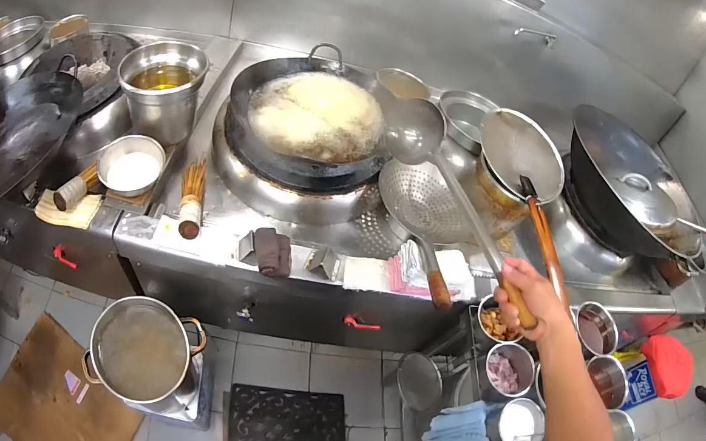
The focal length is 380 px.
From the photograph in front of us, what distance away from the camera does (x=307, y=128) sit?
2.919ft

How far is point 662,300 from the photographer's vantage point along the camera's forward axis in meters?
1.07

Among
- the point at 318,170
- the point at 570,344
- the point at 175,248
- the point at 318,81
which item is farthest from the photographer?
the point at 318,81

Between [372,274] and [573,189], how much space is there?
81.1 cm

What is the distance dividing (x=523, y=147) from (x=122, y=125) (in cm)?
119.5

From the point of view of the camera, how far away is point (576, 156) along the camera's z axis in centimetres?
111.3

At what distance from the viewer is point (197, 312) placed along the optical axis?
108.8 cm

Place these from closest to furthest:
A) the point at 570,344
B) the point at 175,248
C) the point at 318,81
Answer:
the point at 570,344
the point at 175,248
the point at 318,81

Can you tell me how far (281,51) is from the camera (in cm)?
130.8

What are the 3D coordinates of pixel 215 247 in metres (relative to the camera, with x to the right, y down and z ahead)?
(-0.293, 0.059, 0.757)

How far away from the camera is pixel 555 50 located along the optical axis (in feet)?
3.92

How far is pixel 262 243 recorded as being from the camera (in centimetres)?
74.0

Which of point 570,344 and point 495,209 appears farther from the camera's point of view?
point 495,209

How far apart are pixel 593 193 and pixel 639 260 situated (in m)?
0.39

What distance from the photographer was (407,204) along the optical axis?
3.310 ft

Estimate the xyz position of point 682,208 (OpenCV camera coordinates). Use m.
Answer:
(1.171, -0.027, 0.950)

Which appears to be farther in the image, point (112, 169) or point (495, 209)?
point (495, 209)

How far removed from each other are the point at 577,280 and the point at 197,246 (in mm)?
1164

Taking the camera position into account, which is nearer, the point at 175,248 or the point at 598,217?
the point at 175,248

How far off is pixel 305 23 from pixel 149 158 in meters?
0.83

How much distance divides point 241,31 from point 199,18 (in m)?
0.19

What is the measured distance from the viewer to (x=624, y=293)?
1.11 meters

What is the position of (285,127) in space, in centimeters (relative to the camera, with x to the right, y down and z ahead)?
(-16.3, -22.1, 86.8)
